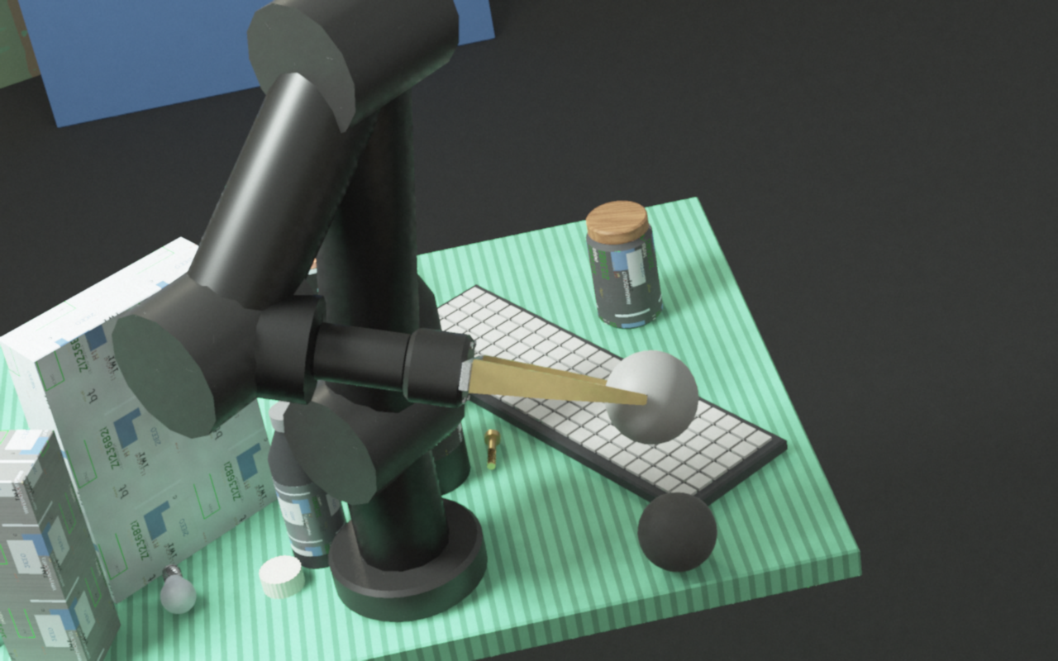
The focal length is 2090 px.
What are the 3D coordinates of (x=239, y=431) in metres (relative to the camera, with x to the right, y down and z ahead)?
(-0.258, 0.090, 1.867)

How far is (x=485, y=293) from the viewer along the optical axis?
213.9 cm

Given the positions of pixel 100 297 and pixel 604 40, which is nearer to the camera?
pixel 100 297

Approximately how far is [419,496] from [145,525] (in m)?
0.265

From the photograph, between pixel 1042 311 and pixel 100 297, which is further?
pixel 1042 311

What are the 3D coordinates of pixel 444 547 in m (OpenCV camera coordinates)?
(-0.072, 0.184, 1.775)

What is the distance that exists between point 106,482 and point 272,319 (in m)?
0.393

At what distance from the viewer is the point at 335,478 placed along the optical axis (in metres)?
1.699

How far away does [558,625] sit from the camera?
1742mm

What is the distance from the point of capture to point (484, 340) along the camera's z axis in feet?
6.765

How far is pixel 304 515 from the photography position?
1.800 meters

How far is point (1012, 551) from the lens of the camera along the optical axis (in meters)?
2.749

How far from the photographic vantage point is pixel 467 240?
11.850 feet

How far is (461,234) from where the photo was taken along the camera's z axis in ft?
11.920

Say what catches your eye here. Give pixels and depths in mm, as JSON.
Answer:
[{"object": "cap", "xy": [282, 577], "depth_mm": 1804}, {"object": "box", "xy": [123, 449], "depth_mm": 1783}]

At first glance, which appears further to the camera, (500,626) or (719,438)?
(719,438)

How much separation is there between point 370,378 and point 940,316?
189.1 centimetres

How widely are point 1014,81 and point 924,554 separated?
51.66 inches
